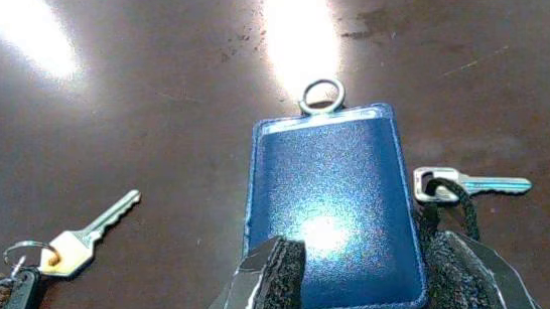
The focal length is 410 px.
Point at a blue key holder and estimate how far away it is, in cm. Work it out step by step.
Position in the image: (328, 184)
Edge pixels: (246, 219), (408, 188)
Size in pixels = √((408 - 246)² + (219 - 188)²) = 165 px
True size ≈ 6.8 cm
Distance = focal length · true size / size in pixels = 410 · 6.8 / 165 = 16.9 cm
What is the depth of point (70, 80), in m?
0.26
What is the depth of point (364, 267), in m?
0.15
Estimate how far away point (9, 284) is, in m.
0.17
